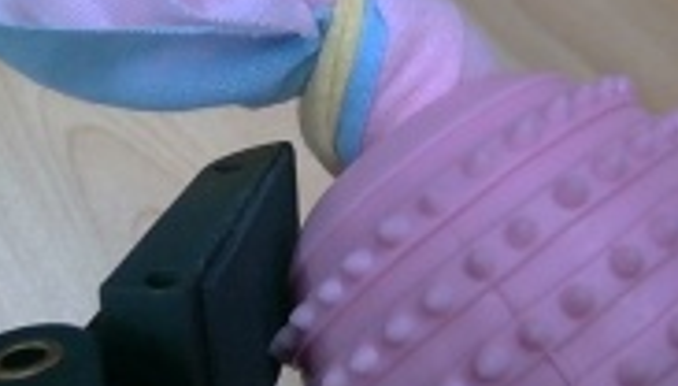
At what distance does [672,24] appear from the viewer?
8.05 inches

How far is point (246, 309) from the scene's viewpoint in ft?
0.27

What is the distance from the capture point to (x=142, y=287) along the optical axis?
2.87 inches

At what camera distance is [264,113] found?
0.691ft

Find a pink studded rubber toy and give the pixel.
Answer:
(542, 324)

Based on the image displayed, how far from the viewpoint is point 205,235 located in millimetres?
80

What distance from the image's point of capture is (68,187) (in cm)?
21.2
